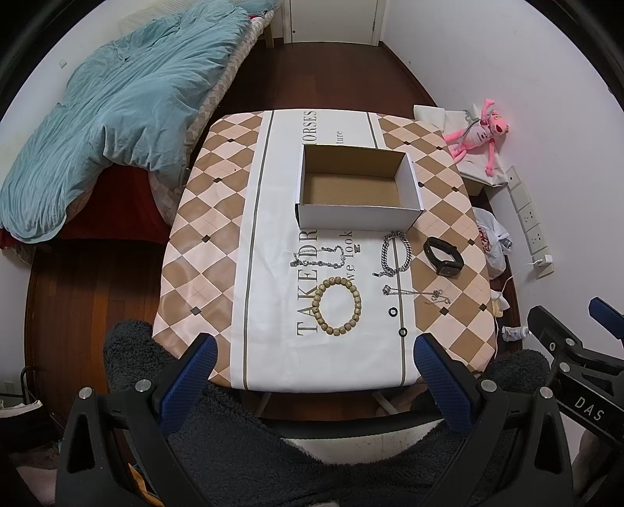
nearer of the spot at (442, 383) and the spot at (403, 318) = the spot at (442, 383)
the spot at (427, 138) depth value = 462 mm
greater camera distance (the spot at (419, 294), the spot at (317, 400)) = the spot at (317, 400)
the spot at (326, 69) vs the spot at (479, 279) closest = the spot at (479, 279)
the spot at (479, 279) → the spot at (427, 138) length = 343 mm
